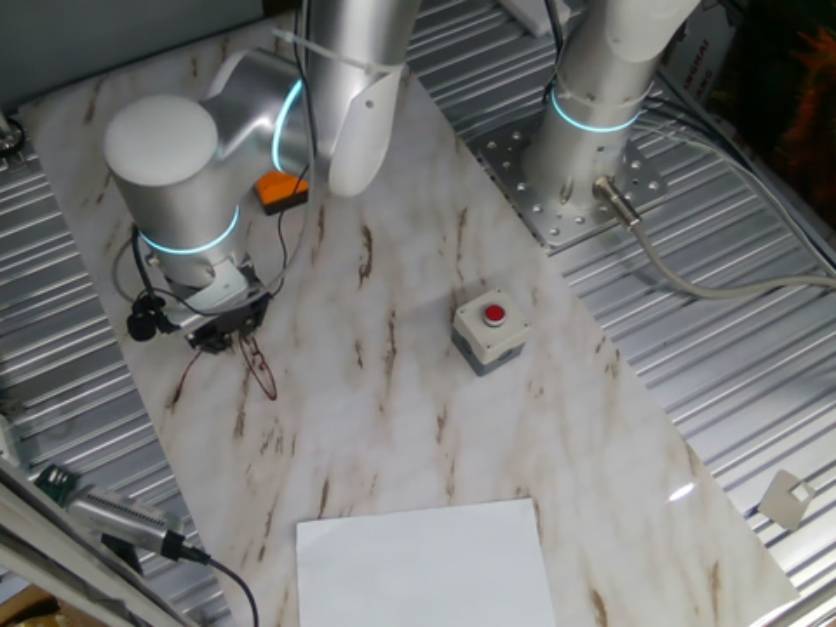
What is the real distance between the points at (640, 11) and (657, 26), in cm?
4.4
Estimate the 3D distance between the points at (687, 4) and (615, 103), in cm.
15.8
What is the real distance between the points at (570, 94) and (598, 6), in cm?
14.6
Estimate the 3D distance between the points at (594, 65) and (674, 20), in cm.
10.6
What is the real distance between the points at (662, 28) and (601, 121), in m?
0.157
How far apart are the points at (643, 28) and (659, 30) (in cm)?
2.5
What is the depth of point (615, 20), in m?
0.914
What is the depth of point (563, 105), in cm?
108.4
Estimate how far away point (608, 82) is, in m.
1.011
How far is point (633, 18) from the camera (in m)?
0.908
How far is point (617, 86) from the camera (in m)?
1.015
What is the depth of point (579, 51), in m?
1.006
